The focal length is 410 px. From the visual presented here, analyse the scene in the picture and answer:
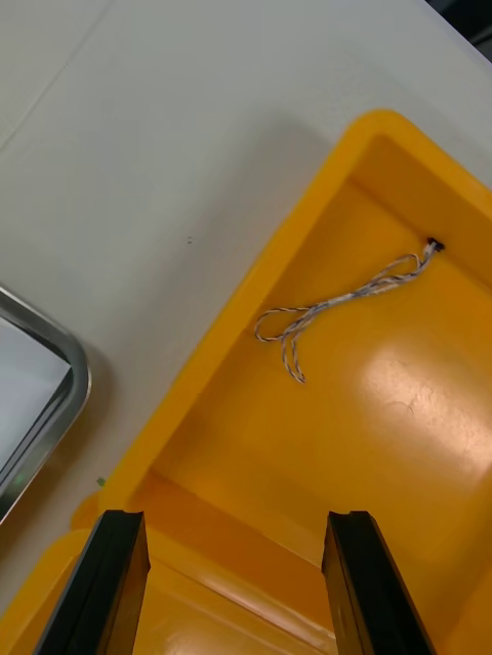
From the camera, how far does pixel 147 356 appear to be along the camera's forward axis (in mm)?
301

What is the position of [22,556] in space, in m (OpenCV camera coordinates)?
(-0.160, 0.170, 0.296)

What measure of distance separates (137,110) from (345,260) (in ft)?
0.619

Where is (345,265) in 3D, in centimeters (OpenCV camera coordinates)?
(8.4, -4.8, 31.2)

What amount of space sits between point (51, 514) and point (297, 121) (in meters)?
0.347

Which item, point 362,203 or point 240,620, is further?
point 362,203

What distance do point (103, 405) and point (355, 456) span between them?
0.200 metres

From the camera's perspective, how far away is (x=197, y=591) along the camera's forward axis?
0.806ft

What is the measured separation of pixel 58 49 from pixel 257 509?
14.42 inches

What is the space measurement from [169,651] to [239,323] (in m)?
0.271

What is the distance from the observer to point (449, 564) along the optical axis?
0.342 m

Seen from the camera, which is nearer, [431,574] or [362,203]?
[362,203]

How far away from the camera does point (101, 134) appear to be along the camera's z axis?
28.6cm

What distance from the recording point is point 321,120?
0.305 meters

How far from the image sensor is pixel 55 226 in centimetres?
28.6

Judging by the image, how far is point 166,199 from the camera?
29.5cm

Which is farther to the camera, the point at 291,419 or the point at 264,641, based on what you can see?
the point at 291,419

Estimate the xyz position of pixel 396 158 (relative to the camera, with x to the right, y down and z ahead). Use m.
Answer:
(0.104, -0.111, 0.262)

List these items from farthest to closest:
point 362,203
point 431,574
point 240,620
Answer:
1. point 431,574
2. point 362,203
3. point 240,620

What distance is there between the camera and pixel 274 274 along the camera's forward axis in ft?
0.788

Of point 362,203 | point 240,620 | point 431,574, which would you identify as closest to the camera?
point 240,620

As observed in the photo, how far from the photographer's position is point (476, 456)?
338mm

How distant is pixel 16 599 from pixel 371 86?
0.422 metres
